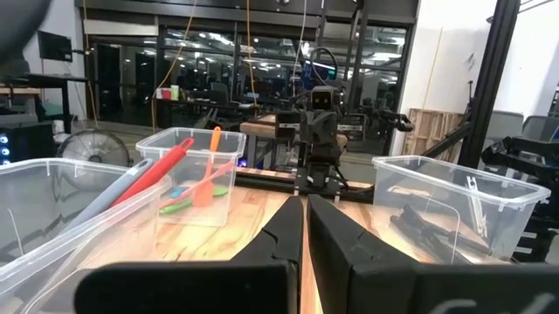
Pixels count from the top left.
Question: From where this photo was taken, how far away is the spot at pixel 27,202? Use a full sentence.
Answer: Along the camera's viewing axis, the spot at pixel 27,202 is 0.34 meters out.

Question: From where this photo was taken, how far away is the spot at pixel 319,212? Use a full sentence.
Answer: Along the camera's viewing axis, the spot at pixel 319,212 is 0.09 meters out.

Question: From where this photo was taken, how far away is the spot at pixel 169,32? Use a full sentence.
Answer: Along the camera's viewing axis, the spot at pixel 169,32 is 4.48 meters out.

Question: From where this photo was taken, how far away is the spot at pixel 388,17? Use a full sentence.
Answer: Along the camera's viewing axis, the spot at pixel 388,17 is 4.11 meters out.

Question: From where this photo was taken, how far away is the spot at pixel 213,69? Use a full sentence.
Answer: Along the camera's viewing axis, the spot at pixel 213,69 is 4.44 meters out.

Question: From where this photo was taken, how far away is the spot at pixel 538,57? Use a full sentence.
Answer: Along the camera's viewing axis, the spot at pixel 538,57 is 3.30 meters out.

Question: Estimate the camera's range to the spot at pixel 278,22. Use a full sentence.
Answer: The camera is separated from the spot at pixel 278,22 by 4.19 meters.

